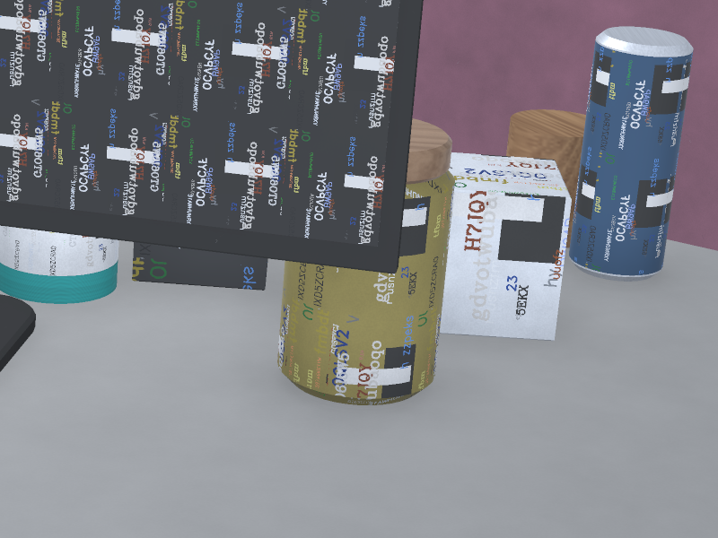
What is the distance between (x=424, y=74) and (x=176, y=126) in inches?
31.39

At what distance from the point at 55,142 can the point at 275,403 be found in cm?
15.7

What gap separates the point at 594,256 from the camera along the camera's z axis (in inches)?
43.59

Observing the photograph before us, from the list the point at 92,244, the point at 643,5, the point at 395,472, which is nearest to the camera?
the point at 395,472

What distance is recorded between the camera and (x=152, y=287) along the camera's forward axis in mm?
1041

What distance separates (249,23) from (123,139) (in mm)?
76

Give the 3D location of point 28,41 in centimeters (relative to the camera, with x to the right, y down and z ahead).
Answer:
(-14.1, -9.7, 85.1)

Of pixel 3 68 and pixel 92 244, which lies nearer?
pixel 3 68

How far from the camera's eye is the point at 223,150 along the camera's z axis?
0.854m

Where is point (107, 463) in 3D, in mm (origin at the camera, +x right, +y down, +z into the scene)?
(-106, 81, 839)

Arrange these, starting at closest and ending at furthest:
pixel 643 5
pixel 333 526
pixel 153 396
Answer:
1. pixel 333 526
2. pixel 153 396
3. pixel 643 5

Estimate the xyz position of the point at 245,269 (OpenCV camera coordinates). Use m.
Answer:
(-0.059, 0.000, 1.046)

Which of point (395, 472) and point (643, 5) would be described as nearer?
point (395, 472)

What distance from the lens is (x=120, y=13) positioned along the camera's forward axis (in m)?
0.841

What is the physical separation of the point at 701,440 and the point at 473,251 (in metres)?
0.157

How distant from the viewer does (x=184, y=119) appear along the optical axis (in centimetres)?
85.2

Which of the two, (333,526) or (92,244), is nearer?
(333,526)

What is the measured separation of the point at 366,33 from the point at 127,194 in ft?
0.419

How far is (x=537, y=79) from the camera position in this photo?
1.590m

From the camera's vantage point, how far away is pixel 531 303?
1008 mm

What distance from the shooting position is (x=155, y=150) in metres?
0.859

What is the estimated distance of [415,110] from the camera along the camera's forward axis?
164.7 centimetres

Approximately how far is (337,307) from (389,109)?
4.14 inches
